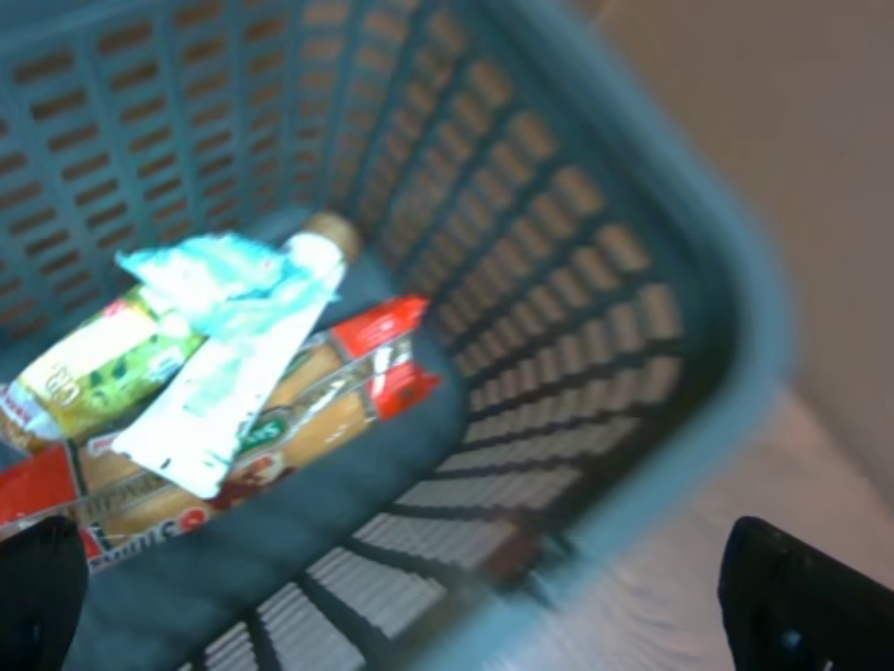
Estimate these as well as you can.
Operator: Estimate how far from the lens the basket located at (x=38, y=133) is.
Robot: 0.273m.
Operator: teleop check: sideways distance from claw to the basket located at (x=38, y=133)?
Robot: 0.162m to the left.
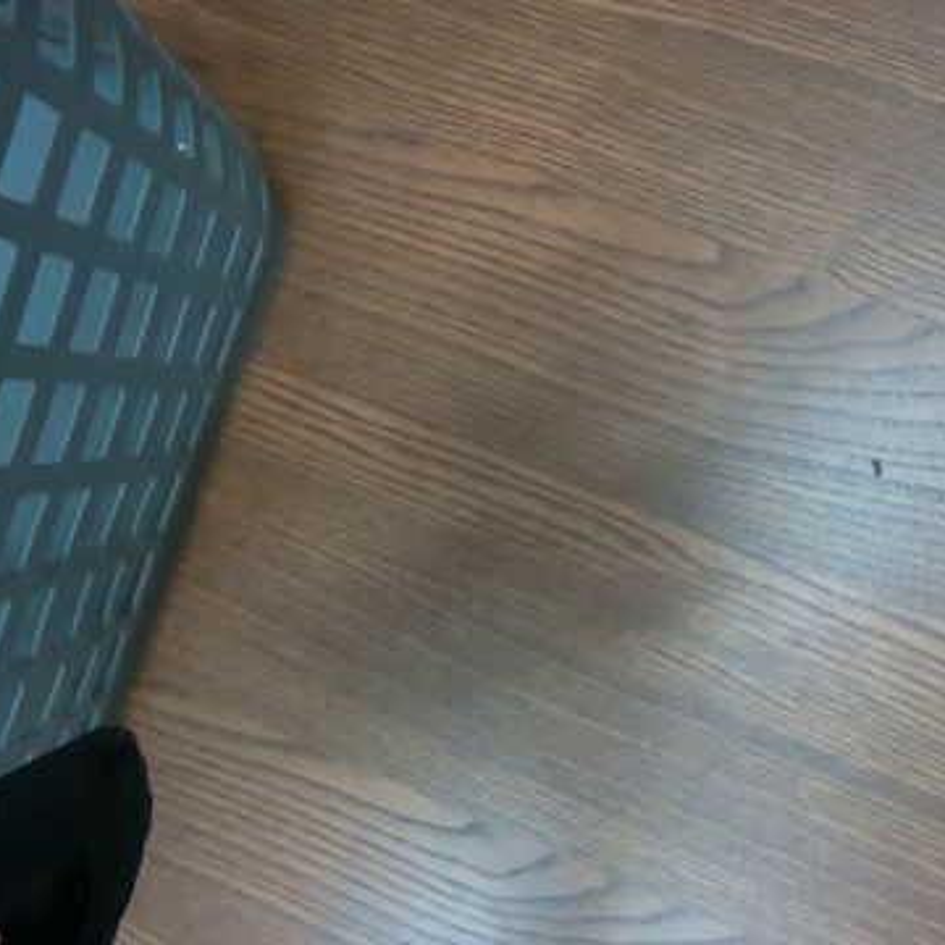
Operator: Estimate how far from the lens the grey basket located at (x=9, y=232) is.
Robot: 0.220m.
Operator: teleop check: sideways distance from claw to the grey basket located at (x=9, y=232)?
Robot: 0.149m to the left.
